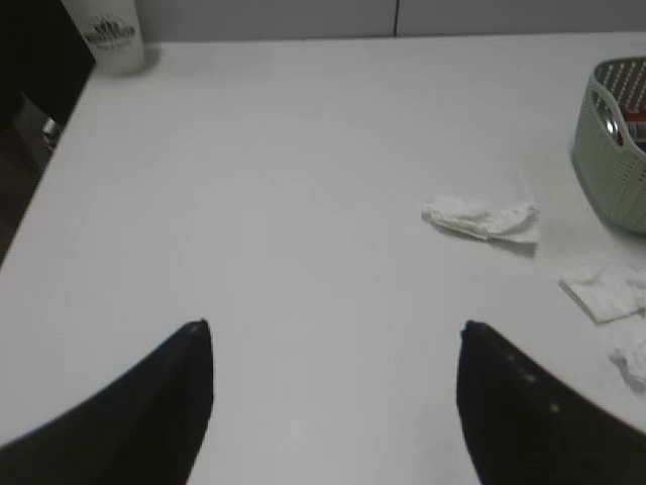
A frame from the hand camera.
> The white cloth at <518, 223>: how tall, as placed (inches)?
Its top is 1.0 inches up.
